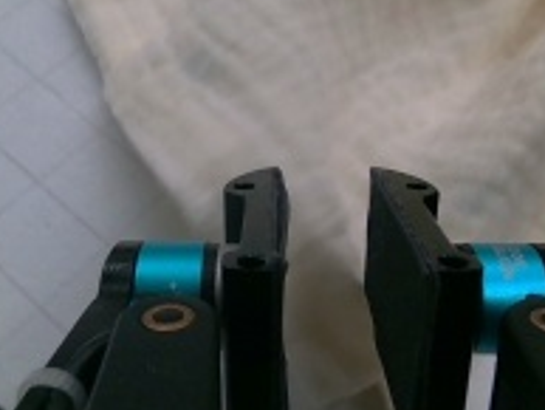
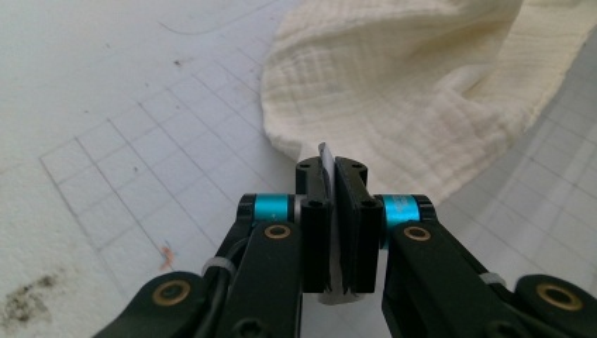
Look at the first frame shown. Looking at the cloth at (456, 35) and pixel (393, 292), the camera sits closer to pixel (393, 292).
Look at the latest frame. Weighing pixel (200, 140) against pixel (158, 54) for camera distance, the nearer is pixel (200, 140).
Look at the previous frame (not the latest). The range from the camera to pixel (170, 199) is 139 mm.
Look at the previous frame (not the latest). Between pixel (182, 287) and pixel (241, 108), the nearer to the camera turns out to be pixel (182, 287).
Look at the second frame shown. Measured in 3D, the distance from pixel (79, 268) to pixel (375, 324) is 130 mm.
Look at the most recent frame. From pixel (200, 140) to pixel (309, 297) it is 104 mm.
